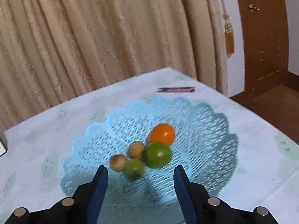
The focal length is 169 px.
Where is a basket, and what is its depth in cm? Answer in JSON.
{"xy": [210, 118], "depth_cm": 21.5}
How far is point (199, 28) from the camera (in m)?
0.812
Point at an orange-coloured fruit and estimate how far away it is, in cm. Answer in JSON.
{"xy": [162, 133], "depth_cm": 23.7}
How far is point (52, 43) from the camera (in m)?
0.678
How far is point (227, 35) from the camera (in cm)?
100.6
